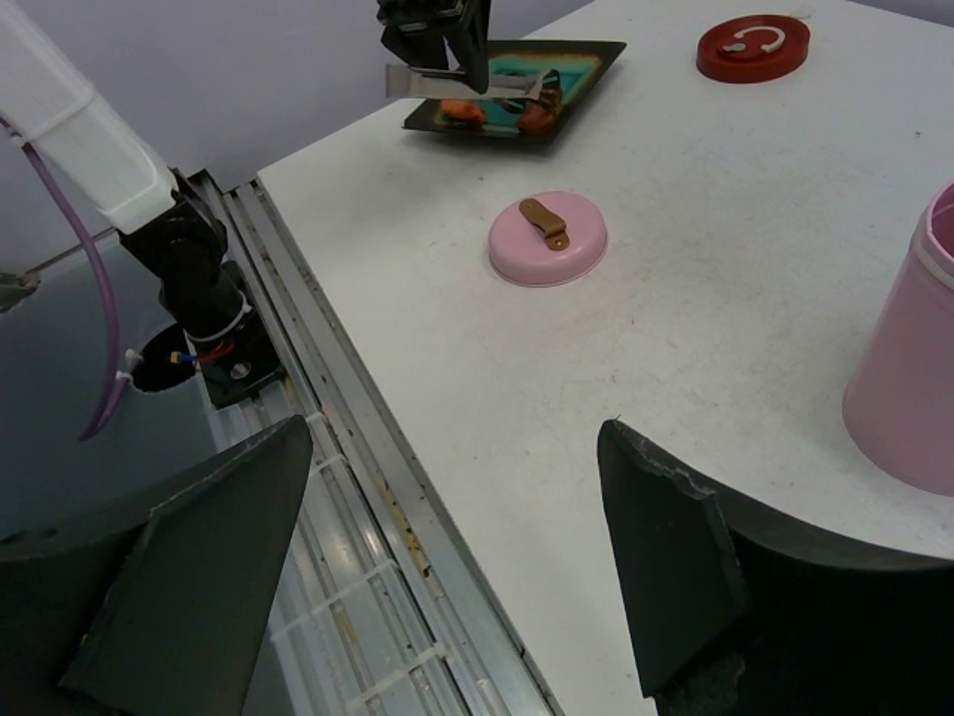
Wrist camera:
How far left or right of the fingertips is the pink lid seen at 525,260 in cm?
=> right by 4.6 centimeters
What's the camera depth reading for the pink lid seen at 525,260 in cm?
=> 50.8 centimeters
